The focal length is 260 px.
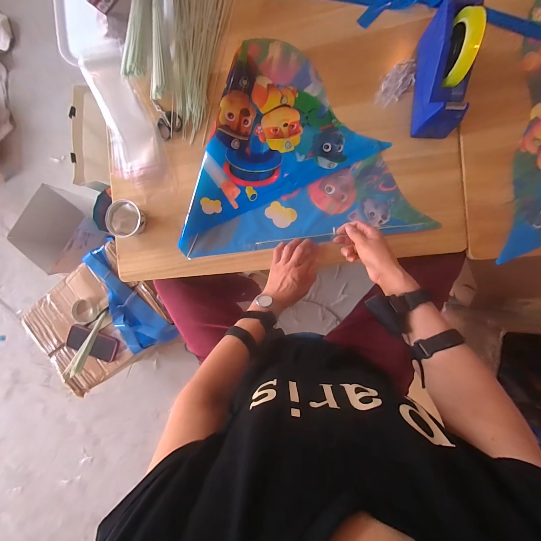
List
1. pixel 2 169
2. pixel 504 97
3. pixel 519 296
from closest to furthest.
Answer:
pixel 504 97, pixel 519 296, pixel 2 169

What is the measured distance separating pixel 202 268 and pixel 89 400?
1.09 meters

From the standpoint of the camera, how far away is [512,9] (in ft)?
1.76

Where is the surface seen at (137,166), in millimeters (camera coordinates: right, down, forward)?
(-320, -251, 617)

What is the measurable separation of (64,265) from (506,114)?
136.0 cm

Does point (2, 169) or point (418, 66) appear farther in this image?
point (2, 169)

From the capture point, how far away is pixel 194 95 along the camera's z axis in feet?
1.91

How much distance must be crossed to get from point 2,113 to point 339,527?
198.9 centimetres

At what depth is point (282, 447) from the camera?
244 millimetres

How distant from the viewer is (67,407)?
126.8 cm

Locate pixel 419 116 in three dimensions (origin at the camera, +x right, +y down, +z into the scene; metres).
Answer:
(0.300, -0.311, 0.518)

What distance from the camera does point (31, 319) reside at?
877 mm

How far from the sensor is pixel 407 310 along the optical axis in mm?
410

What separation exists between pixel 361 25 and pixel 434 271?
565 mm

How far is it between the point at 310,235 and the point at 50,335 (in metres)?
0.94

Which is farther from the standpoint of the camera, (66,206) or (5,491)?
(5,491)

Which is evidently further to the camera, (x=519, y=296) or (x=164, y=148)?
(x=519, y=296)

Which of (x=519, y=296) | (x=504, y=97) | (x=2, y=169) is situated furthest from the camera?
(x=2, y=169)

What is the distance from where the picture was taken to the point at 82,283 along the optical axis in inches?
34.32

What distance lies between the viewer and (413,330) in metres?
0.41

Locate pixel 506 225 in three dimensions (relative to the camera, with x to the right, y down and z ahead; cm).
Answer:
(49.9, -9.5, 54.2)

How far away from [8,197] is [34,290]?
0.47 metres

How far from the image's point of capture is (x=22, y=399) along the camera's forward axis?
4.158 ft
